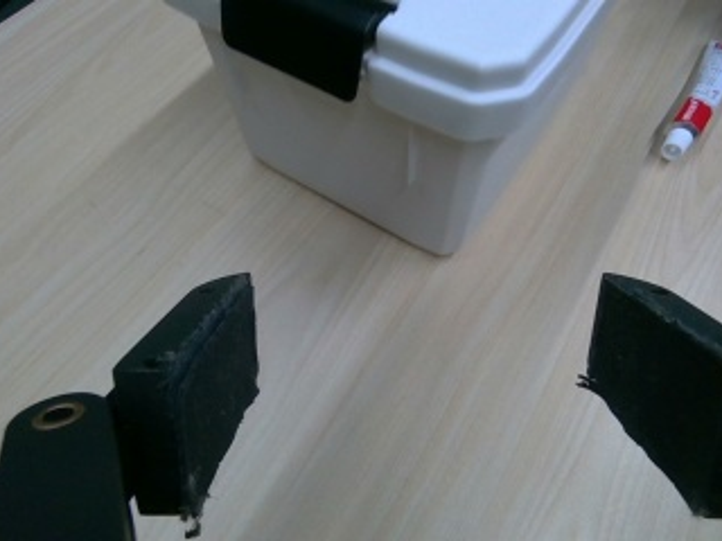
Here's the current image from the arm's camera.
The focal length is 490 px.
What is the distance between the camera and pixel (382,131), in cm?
Depth: 21.2 cm.
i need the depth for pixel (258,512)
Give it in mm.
Roughly 230 mm from the viewpoint.
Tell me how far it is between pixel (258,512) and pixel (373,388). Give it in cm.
Best guess: 7.9 cm.
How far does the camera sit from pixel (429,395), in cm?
Depth: 25.1 cm.
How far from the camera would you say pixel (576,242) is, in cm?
Approximately 28.8 cm.
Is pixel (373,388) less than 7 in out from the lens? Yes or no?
No
